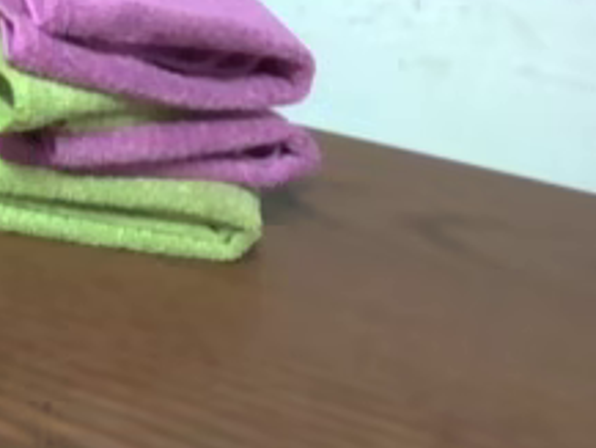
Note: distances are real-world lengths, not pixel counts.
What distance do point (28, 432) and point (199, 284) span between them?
0.135m

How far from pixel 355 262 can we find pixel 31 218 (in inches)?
6.72

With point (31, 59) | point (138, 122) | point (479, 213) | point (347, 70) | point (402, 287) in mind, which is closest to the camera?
point (31, 59)

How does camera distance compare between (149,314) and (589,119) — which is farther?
(589,119)

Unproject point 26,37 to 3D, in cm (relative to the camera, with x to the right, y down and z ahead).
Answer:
(-11.5, -8.1, 37.5)

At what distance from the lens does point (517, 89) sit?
0.653 meters

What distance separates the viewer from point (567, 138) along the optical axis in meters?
0.665

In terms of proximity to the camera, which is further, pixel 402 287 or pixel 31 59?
pixel 402 287

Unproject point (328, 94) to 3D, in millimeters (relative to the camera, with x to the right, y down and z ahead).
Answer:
(17, -89, 661)

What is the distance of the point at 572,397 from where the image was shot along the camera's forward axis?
43.2cm

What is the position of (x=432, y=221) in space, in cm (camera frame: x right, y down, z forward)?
(7.3, 0.0, 55.0)

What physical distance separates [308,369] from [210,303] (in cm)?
5.8

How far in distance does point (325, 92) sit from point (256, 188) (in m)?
0.207

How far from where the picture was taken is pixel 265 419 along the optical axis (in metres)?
0.363

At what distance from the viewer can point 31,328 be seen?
1.228 feet

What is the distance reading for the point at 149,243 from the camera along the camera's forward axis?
0.446 meters

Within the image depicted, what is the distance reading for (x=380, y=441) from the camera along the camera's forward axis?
14.58 inches

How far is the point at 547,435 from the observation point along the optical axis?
40.3 cm

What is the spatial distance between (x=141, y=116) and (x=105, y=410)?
5.78 inches

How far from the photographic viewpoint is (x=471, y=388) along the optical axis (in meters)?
0.417

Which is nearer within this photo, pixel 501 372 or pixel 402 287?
pixel 501 372

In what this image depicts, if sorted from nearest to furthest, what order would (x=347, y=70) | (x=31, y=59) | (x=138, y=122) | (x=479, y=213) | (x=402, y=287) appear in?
(x=31, y=59)
(x=138, y=122)
(x=402, y=287)
(x=479, y=213)
(x=347, y=70)

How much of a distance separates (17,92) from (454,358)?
23.2 cm
